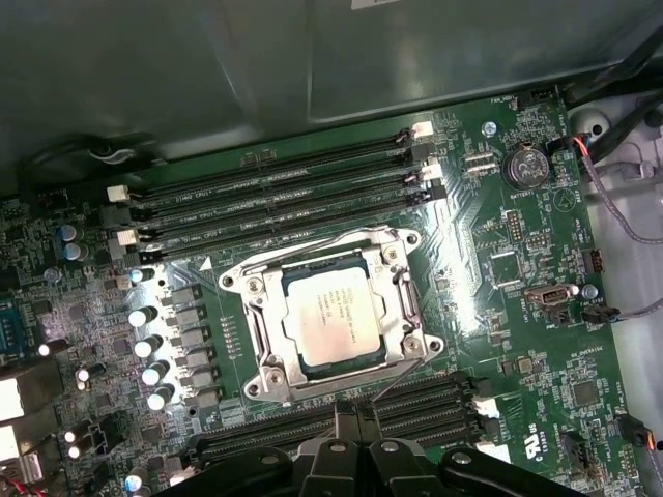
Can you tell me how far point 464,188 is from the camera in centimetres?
21.0

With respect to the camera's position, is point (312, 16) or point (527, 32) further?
point (527, 32)

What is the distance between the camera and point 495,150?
211mm

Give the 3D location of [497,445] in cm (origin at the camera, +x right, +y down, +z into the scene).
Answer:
(8.6, 10.0, 21.2)

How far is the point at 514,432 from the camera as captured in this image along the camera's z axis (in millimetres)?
213

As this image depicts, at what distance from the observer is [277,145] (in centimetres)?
20.3

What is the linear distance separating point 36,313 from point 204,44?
163 millimetres

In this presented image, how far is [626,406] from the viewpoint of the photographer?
0.217m

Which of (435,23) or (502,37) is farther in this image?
(502,37)

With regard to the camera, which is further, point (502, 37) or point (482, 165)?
point (482, 165)

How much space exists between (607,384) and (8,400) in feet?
0.938

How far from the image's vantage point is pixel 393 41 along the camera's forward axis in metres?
0.132

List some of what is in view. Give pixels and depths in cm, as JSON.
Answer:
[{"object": "cpu cover", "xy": [405, 302], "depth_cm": 20.3}]

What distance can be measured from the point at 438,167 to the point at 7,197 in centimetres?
20.8

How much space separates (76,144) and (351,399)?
16.7 centimetres

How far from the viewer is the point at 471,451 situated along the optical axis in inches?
4.12

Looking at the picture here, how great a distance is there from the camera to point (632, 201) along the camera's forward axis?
0.758 ft

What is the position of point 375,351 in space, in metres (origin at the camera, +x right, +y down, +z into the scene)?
(0.021, 0.048, 0.202)
